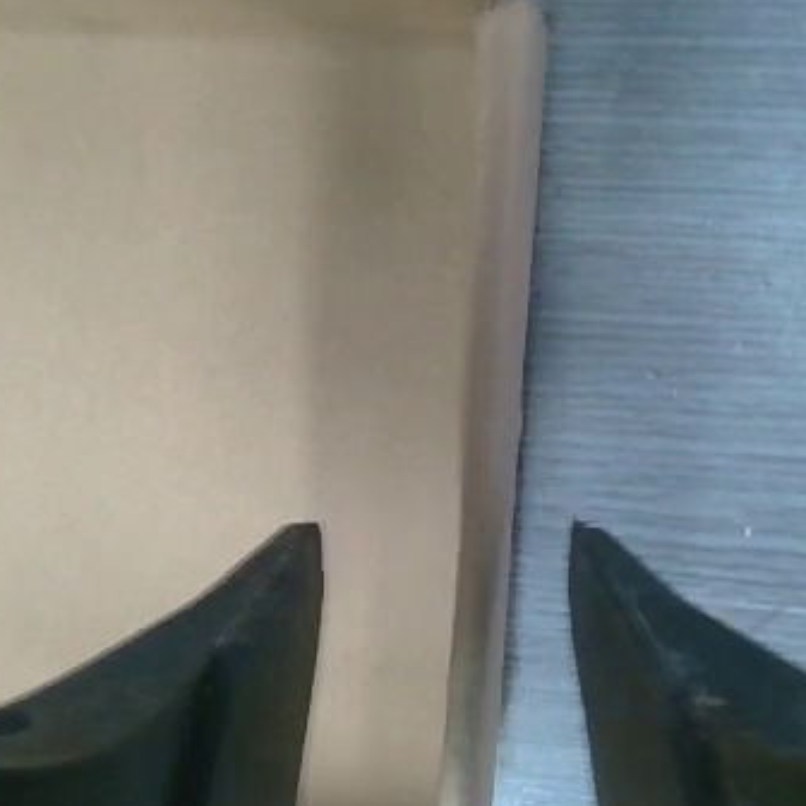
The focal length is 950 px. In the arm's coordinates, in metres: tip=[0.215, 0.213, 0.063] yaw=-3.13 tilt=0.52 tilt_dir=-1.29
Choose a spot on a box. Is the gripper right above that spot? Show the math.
Box: at (116, 154)
Where the gripper would land: (476, 435)
Offset right in the image ≈ -0.071 m
Offset up in the image ≈ 0.055 m
Image right, in the arm's axes = (cos(yaw), sin(yaw)) = (cos(-3.13), sin(-3.13)) = (-1.000, -0.012)
Image up, in the arm's axes = (-sin(yaw), cos(yaw)) = (0.012, -1.000)
Move = offset right × image right + offset up × image up = -0.071 × (-1.000, -0.012) + 0.055 × (0.012, -1.000) = (0.072, -0.054) m
Goal = tip + move = (0.215, 0.213) + (0.072, -0.054) = (0.287, 0.159) m
Length of the move = √(0.072² + (-0.054)²) = 0.090 m
Lined up (within 0.02 m)? 0.090 ≥ 0.02, so no
